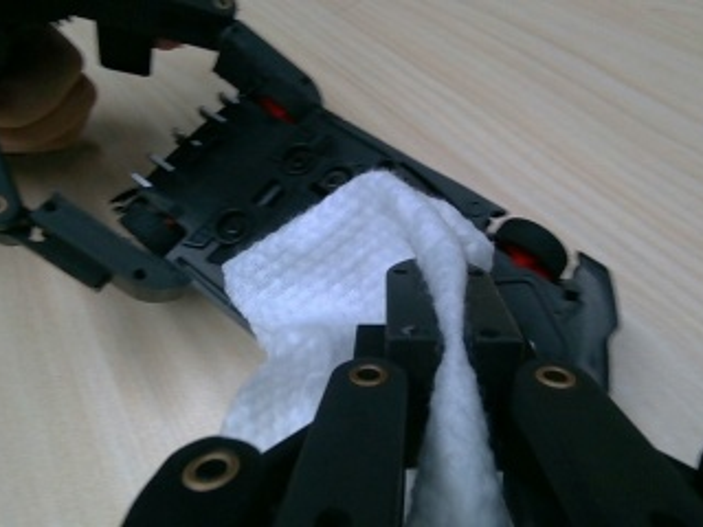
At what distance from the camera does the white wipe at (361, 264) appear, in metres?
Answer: 0.098
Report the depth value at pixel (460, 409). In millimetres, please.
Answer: 71
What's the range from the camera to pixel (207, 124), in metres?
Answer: 0.167
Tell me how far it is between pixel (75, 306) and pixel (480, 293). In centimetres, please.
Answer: 15.2
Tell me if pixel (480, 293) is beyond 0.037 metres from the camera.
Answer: yes
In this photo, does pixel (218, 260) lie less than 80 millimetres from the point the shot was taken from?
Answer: no
